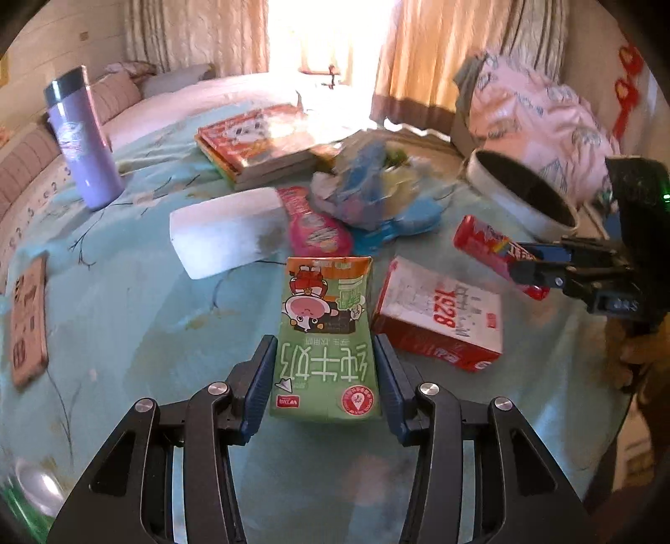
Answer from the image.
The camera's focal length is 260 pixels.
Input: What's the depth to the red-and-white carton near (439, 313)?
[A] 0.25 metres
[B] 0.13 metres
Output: [B] 0.13 metres
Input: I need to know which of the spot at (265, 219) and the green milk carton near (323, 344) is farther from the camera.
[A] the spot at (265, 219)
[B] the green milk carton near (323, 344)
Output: [A] the spot at (265, 219)
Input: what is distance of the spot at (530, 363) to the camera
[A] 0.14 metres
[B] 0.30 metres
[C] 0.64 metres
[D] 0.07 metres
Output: [A] 0.14 metres
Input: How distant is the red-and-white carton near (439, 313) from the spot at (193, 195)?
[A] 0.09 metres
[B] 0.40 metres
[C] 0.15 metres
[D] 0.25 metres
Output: [D] 0.25 metres
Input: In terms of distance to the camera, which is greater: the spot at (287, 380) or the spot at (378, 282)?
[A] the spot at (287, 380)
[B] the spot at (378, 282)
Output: [B] the spot at (378, 282)
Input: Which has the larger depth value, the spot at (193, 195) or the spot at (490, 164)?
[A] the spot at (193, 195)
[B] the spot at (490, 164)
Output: [B] the spot at (490, 164)
